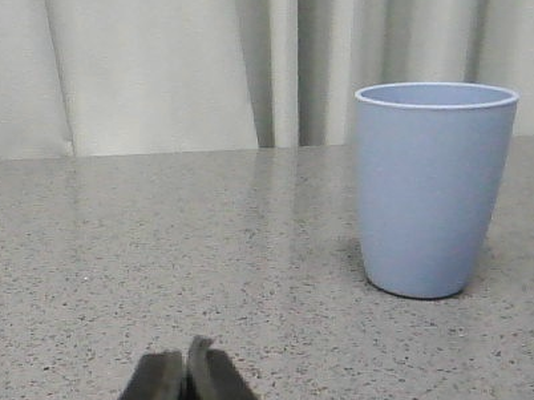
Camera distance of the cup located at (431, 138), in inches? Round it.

12 inches.

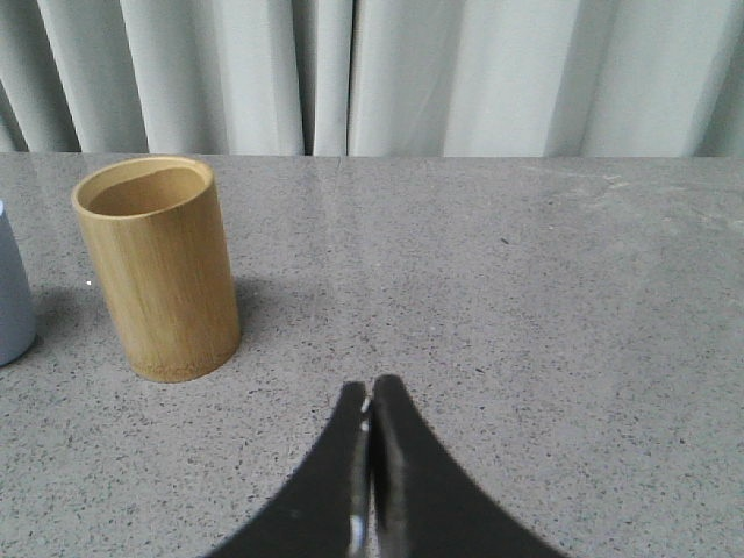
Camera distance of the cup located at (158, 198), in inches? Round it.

15 inches.

